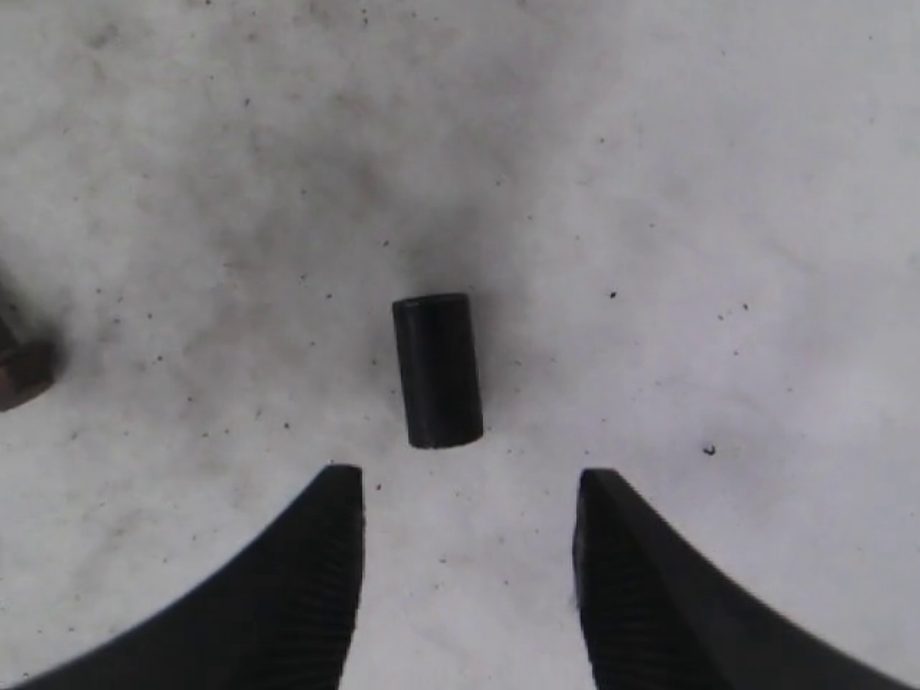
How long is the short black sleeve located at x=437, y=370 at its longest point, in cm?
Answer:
3.4 centimeters
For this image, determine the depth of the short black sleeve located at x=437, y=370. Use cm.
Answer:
15.5 centimeters
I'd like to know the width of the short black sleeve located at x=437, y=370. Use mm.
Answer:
17 millimeters
